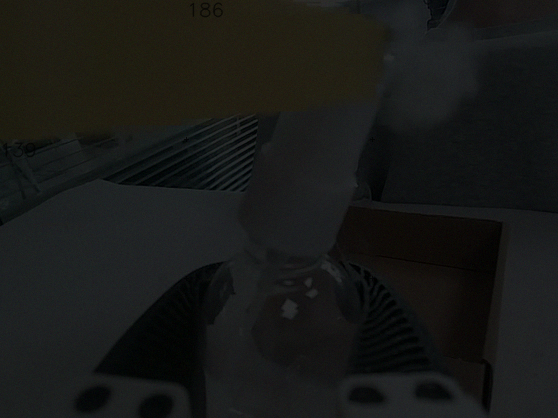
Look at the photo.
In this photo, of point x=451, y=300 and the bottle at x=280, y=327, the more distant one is point x=451, y=300.
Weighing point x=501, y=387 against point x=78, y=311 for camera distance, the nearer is point x=501, y=387.
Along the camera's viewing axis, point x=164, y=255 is 505 mm out.
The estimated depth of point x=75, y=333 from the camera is 396 mm.
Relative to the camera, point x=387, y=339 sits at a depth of 90 mm.
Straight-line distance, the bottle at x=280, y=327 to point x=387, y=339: 26 mm.
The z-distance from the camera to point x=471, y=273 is 397 mm.
